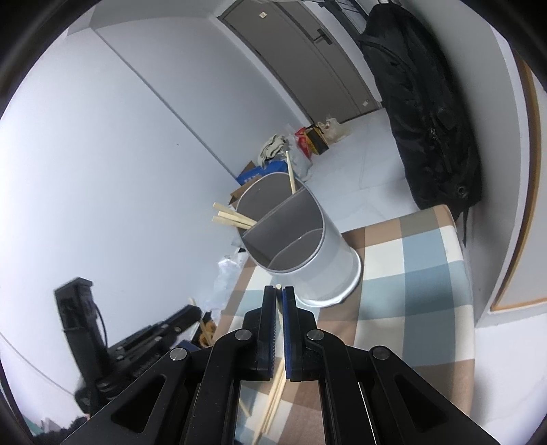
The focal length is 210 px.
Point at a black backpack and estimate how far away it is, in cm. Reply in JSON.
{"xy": [431, 130], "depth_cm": 22.4}
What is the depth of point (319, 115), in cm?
218.1
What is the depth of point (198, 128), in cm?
125.2
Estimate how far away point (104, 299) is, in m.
0.729
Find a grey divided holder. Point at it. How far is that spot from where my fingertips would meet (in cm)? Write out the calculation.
Where the fingertips would meet: pixel (280, 296), depth ~ 12.9 cm
Grey divided holder: pixel (306, 263), depth ~ 23.1 cm
Ahead = object depth - fingertip depth = 23.1 - 12.9 = 10.2 cm
Right of the fingertips ~ 3.0 cm
Down from the fingertips ~ -0.9 cm
Straight-line distance = sqrt(ahead**2 + right**2 + down**2) = sqrt(10.2**2 + 3.0**2 + (-0.9)**2) = 10.7 cm
